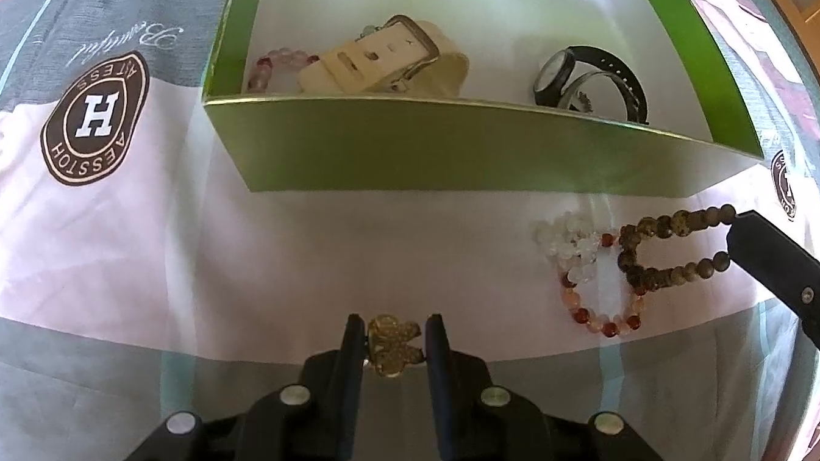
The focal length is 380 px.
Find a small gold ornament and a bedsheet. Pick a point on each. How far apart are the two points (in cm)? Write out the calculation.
Small gold ornament: pixel (388, 336), depth ≈ 12.8 cm
Bedsheet: pixel (263, 289), depth ≈ 14.6 cm
Offset across the image ≈ 5.3 cm
Depth offset = 14.6 - 12.8 = 1.8 cm
Total distance = √(offset across the image² + depth offset²) = √(5.3² + 1.8²) = 5.6 cm
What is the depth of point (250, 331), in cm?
14.1
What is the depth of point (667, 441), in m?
0.156
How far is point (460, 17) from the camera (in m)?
0.202
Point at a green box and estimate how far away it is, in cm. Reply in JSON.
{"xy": [374, 141], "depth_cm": 12.0}
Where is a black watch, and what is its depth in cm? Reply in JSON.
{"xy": [553, 91], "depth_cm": 17.1}
